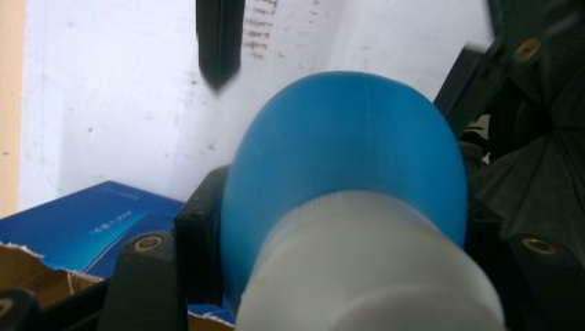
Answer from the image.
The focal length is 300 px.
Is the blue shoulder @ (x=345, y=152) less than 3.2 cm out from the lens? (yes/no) No
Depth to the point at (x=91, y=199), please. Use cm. About 32.7 cm
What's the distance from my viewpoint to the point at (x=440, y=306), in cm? About 4.6 cm
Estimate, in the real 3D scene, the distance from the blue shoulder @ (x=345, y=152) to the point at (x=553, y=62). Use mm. About 504 mm
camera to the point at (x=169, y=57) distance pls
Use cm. About 33.6 cm
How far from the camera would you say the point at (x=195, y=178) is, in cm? About 37.0 cm
